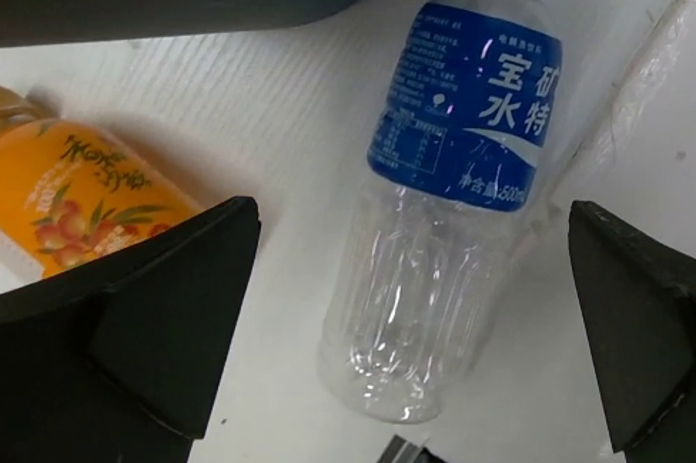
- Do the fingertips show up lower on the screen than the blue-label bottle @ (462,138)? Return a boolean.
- True.
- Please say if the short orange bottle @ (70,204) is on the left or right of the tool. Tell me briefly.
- To line up with the short orange bottle @ (70,204), the gripper must shift left.
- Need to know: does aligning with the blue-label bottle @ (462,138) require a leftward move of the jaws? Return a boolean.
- False
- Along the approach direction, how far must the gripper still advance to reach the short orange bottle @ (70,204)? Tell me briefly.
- The gripper's remaining advance to be level with the short orange bottle @ (70,204) is 0.028 m.
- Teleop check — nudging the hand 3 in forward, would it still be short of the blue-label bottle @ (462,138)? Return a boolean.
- False
